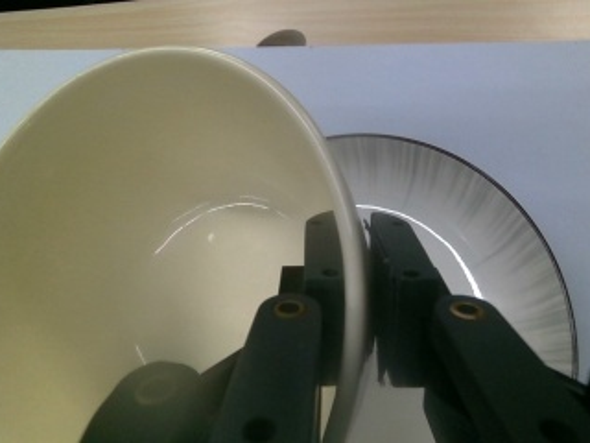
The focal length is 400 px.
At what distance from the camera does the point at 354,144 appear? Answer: 0.202 m
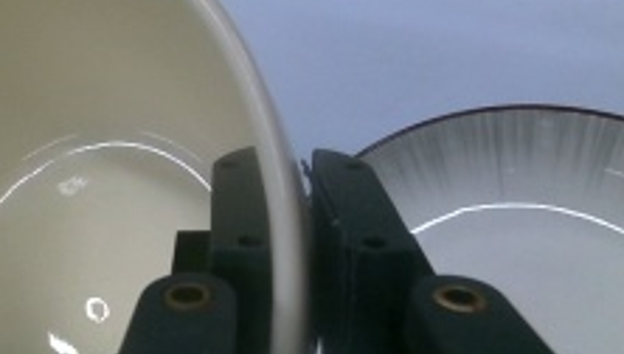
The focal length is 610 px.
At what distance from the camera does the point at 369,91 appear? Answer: 0.285 m
